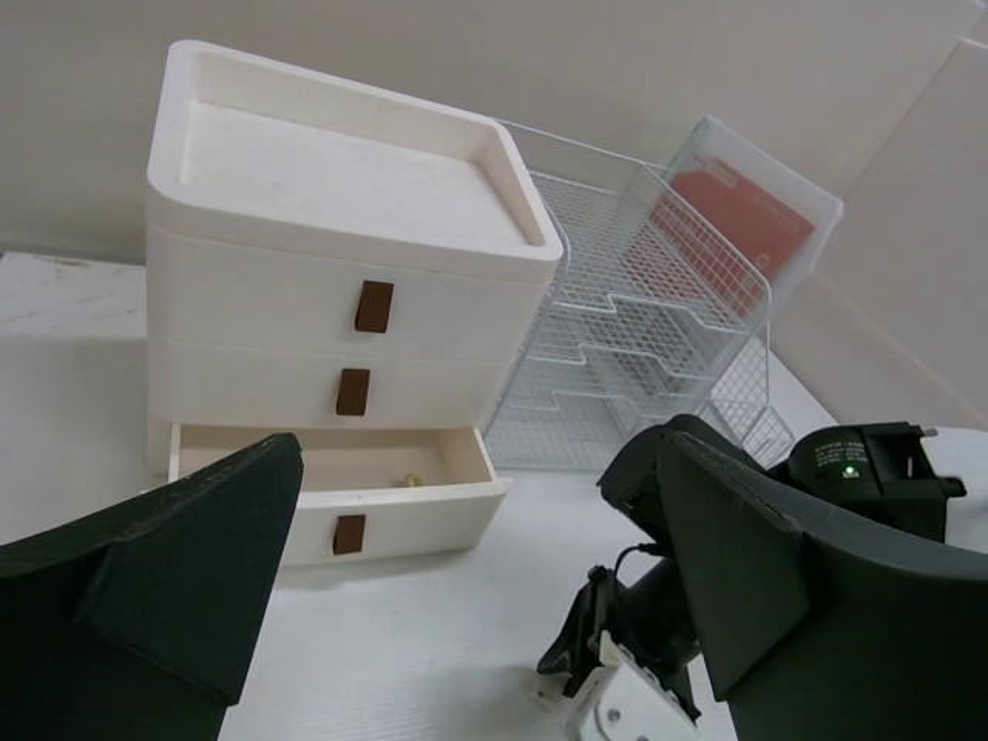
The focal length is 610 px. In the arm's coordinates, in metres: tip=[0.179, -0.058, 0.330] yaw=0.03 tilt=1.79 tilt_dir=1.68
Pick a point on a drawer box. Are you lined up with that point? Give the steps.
Drawer box: at (238, 386)
Spot straight below the gripper: below the picture
Gap right in the picture ≈ -0.114 m
Gap up in the picture ≈ 0.223 m
Picture right, in the arm's axes = (cos(yaw), sin(yaw)) = (cos(0.03), sin(0.03)) = (1.000, 0.030)
Picture up, in the arm's axes = (-sin(yaw), cos(yaw)) = (-0.030, 1.000)
Move = gap right × picture right + gap up × picture up = -0.114 × (1.000, 0.030) + 0.223 × (-0.030, 1.000) = (-0.121, 0.220) m
Target = tip + move = (0.179, -0.058) + (-0.121, 0.220) = (0.058, 0.162) m
Distance to move = √((-0.121)² + 0.220²) = 0.251 m
Lined up (within 0.02 m)? 0.251 ≥ 0.02, so no
